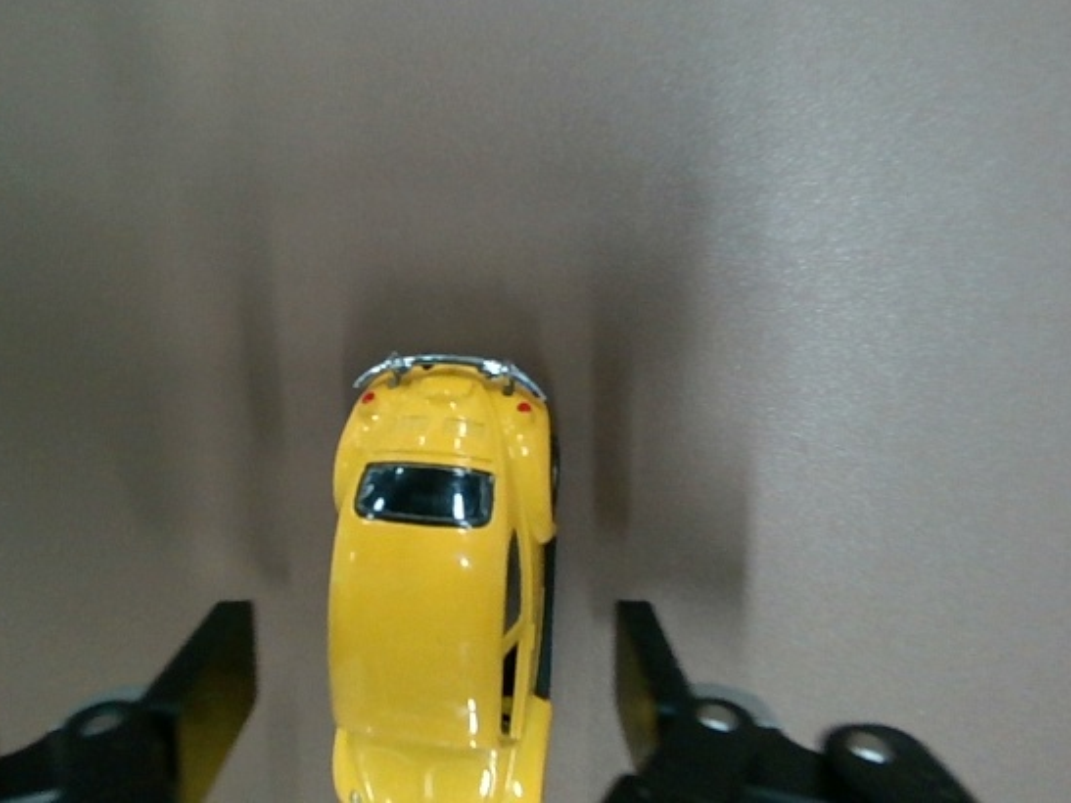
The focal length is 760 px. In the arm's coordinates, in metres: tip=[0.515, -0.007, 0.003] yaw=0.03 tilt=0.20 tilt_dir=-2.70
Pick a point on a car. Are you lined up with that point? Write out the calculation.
Car: pixel (437, 598)
Going straight down, the gripper lands at: (434, 628)
Offset right in the image ≈ 0.007 m
Offset up in the image ≈ 0.018 m
Image right, in the arm's axes = (cos(yaw), sin(yaw)) = (cos(0.03), sin(0.03)) = (1.000, 0.030)
Image up, in the arm's axes = (-sin(yaw), cos(yaw)) = (-0.030, 1.000)
Move = offset right × image right + offset up × image up = 0.007 × (1.000, 0.030) + 0.018 × (-0.030, 1.000) = (0.006, 0.018) m
Goal = tip + move = (0.515, -0.007) + (0.006, 0.018) = (0.521, 0.011) m
Distance to move = √(0.006² + 0.018²) = 0.019 m
Lined up (within 0.02 m)? 0.019 < 0.02, so yes
